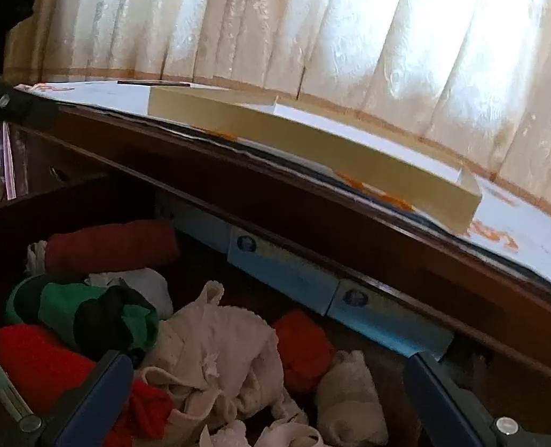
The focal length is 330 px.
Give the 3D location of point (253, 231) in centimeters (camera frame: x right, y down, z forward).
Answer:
(-1.3, 0.5, 19.8)

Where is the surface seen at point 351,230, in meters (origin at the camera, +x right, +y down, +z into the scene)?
(0.040, 0.003, 0.168)

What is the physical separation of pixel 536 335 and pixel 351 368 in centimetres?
13.4

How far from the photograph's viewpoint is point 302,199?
6.89 inches

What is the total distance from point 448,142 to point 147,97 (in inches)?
22.61

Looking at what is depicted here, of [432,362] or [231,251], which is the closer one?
[432,362]

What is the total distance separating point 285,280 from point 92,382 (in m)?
0.262

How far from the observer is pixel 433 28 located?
0.534m

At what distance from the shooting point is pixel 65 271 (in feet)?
0.773

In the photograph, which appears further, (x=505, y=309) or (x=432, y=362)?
(x=505, y=309)

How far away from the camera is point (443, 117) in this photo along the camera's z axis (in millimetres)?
598

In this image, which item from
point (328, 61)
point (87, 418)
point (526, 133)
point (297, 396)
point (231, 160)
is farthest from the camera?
point (328, 61)

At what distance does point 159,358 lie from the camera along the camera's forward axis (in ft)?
0.607

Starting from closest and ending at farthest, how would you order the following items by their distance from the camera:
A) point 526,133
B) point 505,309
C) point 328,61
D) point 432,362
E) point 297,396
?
1. point 432,362
2. point 505,309
3. point 297,396
4. point 526,133
5. point 328,61

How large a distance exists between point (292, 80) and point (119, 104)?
0.508m

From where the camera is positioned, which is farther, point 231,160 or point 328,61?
point 328,61

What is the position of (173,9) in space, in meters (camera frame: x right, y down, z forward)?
(-0.282, -0.620, 0.758)

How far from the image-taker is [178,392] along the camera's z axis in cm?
17.2

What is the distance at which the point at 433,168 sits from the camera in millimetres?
355

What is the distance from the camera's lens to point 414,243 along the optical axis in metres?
0.152

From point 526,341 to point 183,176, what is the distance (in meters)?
0.233

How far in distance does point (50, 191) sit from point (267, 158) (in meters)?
0.212

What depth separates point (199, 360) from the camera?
0.192m
